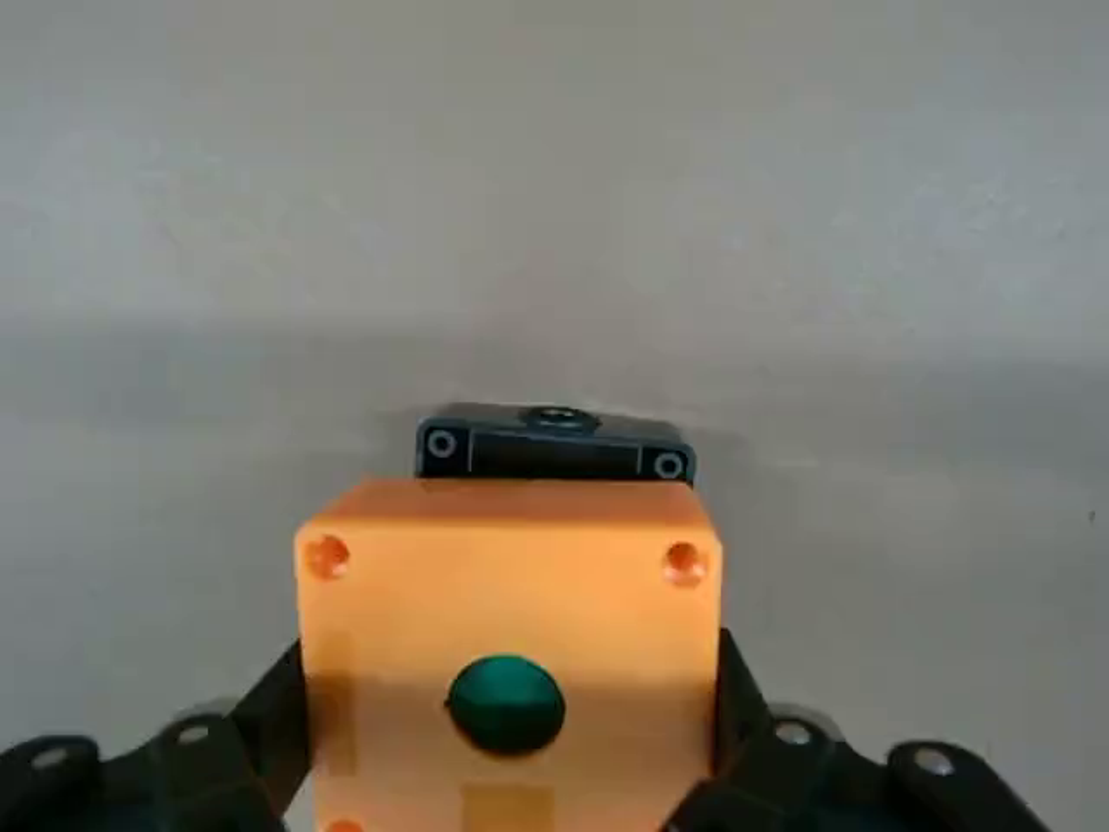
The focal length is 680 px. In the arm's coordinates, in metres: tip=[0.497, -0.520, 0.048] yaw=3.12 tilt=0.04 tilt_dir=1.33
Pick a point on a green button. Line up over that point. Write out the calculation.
Green button: at (503, 704)
Where the gripper would land: (521, 643)
Gap right in the picture ≈ 0.000 m
Gap up in the picture ≈ 0.006 m, ignoring height (the point only appears below the landing spot because of the viewpoint)
Picture right, in the arm's axes = (cos(yaw), sin(yaw)) = (cos(3.12), sin(3.12)) = (-1.000, 0.022)
Picture up, in the arm's axes = (-sin(yaw), cos(yaw)) = (-0.022, -1.000)
Move = gap right × picture right + gap up × picture up = 0.000 × (-1.000, 0.022) + 0.006 × (-0.022, -1.000) = (0.000, -0.006) m
Target = tip + move = (0.497, -0.520) + (0.000, -0.006) = (0.497, -0.526) m
Distance to move = √(0.000² + (-0.006)²) = 0.006 m
Lined up before the move (within 0.02 m)? 0.006 < 0.02, so yes
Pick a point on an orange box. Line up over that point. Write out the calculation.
Orange box: at (506, 607)
Where the gripper would land: (521, 643)
Gap right in the picture ≈ 0.000 m
Gap up in the picture ≈ 0.024 m
Picture right, in the arm's axes = (cos(yaw), sin(yaw)) = (cos(3.12), sin(3.12)) = (-1.000, 0.022)
Picture up, in the arm's axes = (-sin(yaw), cos(yaw)) = (-0.022, -1.000)
Move = gap right × picture right + gap up × picture up = 0.000 × (-1.000, 0.022) + 0.024 × (-0.022, -1.000) = (-0.001, -0.024) m
Target = tip + move = (0.497, -0.520) + (-0.001, -0.024) = (0.496, -0.544) m
Distance to move = √((-0.001)² + (-0.024)²) = 0.024 m
Lined up before the move (within 0.02 m)? 0.024 ≥ 0.02, so no
